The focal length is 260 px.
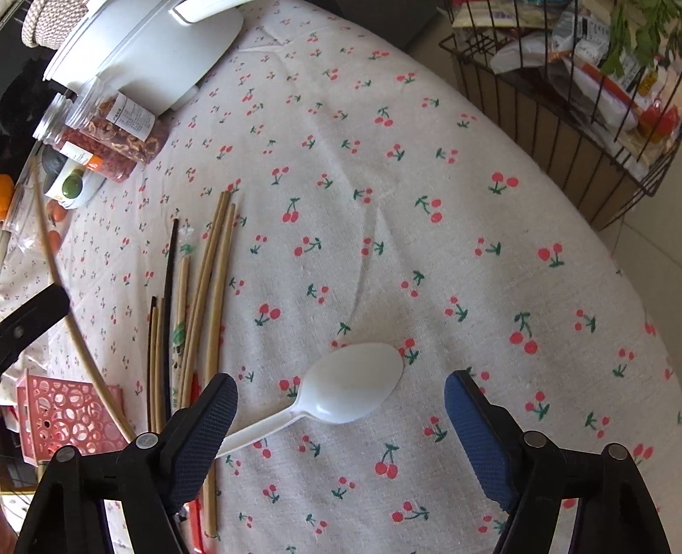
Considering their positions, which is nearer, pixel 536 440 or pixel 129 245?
pixel 536 440

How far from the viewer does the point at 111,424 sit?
20.4cm

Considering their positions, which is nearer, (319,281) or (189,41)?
(319,281)

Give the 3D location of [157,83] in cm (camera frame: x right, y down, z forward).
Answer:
(-20.3, -22.2, 24.8)

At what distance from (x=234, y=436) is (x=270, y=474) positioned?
3.3 cm

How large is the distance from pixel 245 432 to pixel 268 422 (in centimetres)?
1.8

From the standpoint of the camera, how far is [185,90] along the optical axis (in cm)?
27.7

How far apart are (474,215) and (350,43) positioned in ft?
0.659

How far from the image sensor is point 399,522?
122 millimetres

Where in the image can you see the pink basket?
[64,409]

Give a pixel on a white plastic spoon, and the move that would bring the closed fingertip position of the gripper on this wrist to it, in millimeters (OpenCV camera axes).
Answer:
(354,384), offset (5, 12, 22)

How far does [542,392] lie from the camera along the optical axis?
11.3 centimetres

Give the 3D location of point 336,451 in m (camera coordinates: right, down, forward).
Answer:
(-0.003, 0.084, 0.147)

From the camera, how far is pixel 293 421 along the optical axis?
0.160 m

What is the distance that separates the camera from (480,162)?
14.9 centimetres

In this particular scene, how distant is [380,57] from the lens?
0.200 meters

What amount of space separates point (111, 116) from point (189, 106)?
3.88 inches

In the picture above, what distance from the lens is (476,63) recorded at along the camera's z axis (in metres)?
0.278

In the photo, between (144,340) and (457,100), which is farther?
(144,340)
